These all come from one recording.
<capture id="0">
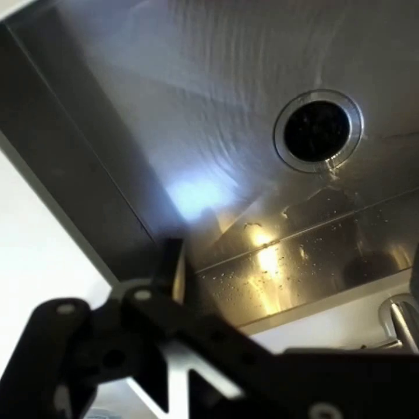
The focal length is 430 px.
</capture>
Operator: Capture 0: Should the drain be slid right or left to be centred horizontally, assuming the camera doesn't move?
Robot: left
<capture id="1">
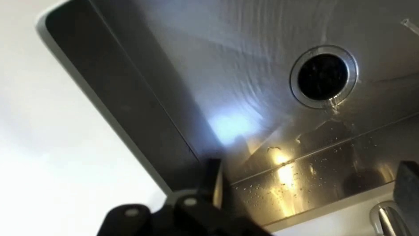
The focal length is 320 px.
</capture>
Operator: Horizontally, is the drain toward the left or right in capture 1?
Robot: right
